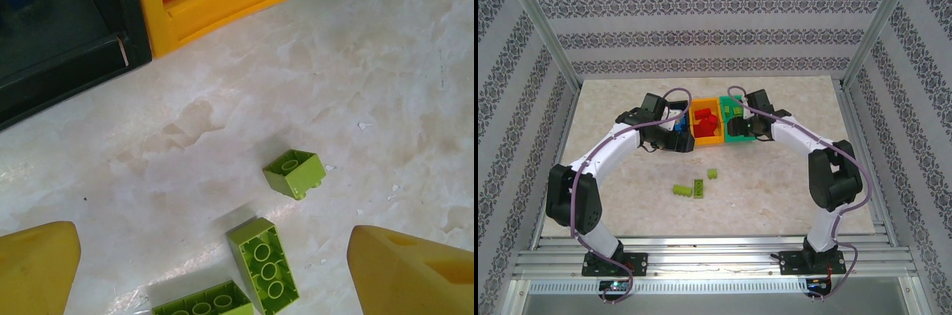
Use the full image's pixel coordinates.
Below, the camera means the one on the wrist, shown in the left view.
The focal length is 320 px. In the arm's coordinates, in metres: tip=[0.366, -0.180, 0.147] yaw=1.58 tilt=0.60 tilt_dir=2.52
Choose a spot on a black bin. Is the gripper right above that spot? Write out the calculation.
Black bin: pixel (32, 50)
Where the gripper would land: (140, 178)
Error right in the picture ≈ -0.066 m
Error up in the picture ≈ 0.080 m
Picture right, in the arm's axes = (cos(yaw), sin(yaw)) = (cos(1.58), sin(1.58)) = (-0.009, 1.000)
Picture up, in the arm's axes = (-sin(yaw), cos(yaw)) = (-1.000, -0.009)
Move = error right × picture right + error up × picture up = -0.066 × (-0.009, 1.000) + 0.080 × (-1.000, -0.009) = (-0.079, -0.067) m
Goal = tip + move = (0.366, -0.180) + (-0.079, -0.067) = (0.287, -0.247) m
Distance to move = √((-0.079)² + (-0.067)²) = 0.104 m
Lined up (within 0.02 m)? 0.104 ≥ 0.02, so no
